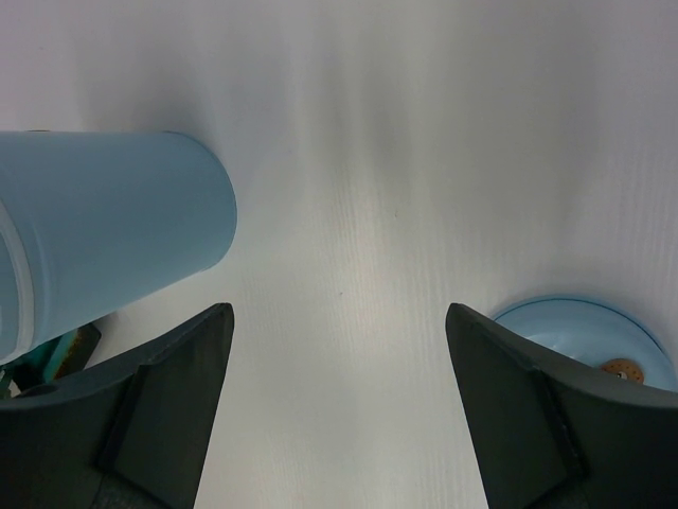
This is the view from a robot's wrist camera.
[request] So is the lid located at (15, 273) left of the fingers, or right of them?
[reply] left
